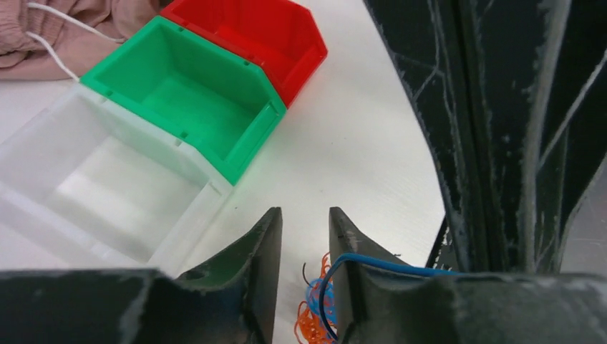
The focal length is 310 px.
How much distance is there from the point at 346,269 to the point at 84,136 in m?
0.36

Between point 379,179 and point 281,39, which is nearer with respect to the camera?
point 379,179

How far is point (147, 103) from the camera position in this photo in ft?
1.29

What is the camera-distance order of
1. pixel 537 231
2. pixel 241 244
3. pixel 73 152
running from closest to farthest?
pixel 537 231
pixel 241 244
pixel 73 152

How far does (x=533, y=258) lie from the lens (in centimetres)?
6.1

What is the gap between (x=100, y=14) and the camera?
1.382 ft

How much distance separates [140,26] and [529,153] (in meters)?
0.46

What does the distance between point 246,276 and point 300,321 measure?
274 millimetres

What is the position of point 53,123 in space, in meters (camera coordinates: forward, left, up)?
(0.291, 0.243, 0.047)

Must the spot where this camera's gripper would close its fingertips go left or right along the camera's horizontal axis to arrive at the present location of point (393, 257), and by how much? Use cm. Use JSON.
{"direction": "right", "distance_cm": 2.6}

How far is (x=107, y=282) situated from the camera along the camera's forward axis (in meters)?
0.03

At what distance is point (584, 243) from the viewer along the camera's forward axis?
0.41 metres

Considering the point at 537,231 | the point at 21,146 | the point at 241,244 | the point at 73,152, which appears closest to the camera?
the point at 537,231

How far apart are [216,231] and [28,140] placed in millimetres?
191

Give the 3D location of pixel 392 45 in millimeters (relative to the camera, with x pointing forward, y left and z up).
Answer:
(69, -19, 28)

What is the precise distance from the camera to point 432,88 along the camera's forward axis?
6.5 cm

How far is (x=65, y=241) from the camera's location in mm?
313

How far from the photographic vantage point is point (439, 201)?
402mm

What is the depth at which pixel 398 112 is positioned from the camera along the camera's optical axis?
0.45 m

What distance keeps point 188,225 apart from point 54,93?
26.0cm

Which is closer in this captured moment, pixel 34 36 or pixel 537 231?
pixel 537 231

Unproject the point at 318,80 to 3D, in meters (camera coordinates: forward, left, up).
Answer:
(0.454, -0.014, 0.136)

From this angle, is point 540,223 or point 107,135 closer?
point 540,223

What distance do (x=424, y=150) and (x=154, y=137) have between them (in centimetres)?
33.8

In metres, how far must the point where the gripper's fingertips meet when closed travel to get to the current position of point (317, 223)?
0.22

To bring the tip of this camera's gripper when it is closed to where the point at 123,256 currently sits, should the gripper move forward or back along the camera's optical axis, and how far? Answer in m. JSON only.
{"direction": "forward", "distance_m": 0.106}

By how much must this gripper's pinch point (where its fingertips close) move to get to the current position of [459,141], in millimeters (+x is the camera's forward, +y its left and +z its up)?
(-86, -33, 25)
